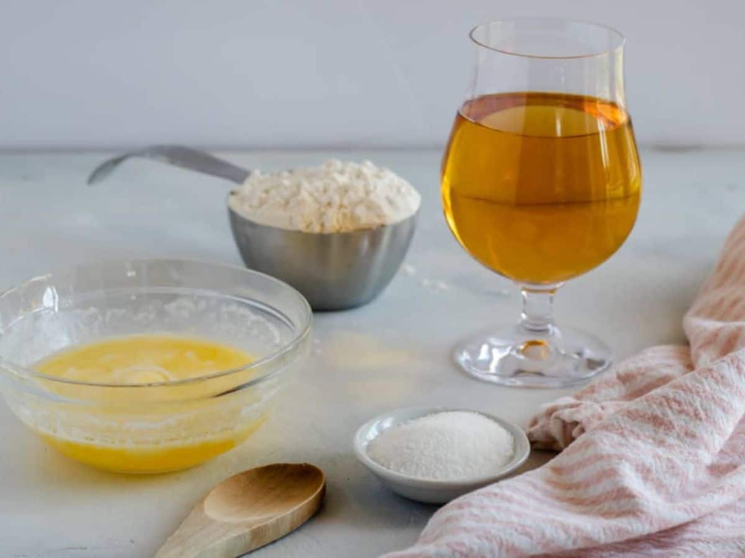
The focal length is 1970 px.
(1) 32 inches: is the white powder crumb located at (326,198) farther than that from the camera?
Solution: yes
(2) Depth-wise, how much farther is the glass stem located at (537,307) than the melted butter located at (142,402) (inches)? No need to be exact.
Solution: 7 inches
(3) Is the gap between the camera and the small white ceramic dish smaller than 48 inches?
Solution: yes
